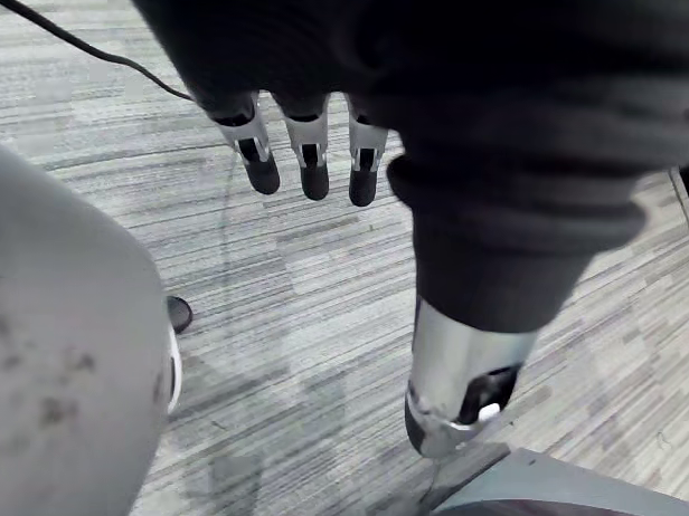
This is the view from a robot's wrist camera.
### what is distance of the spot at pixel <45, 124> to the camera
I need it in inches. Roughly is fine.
Looks like 20 in.

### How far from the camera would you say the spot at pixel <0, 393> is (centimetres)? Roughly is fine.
That's 8 cm.

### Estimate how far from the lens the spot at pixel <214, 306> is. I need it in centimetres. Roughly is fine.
Roughly 53 cm from the viewpoint.

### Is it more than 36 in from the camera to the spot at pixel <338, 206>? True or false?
False

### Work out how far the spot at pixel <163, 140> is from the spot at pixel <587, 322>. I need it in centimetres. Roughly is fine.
Roughly 101 cm in a straight line.

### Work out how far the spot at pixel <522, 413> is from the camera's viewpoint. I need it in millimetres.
705 mm, roughly.

